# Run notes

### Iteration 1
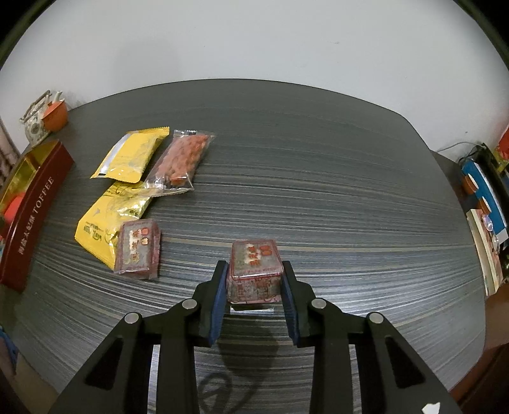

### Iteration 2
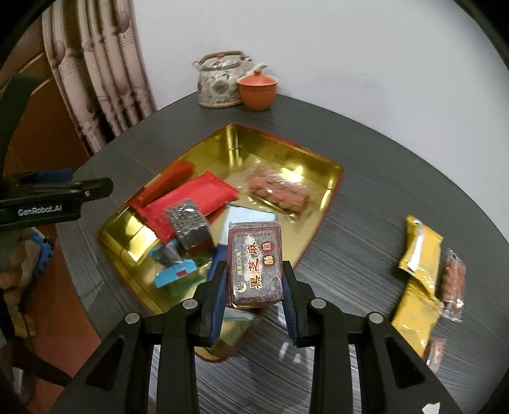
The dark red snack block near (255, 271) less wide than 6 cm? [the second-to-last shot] Yes
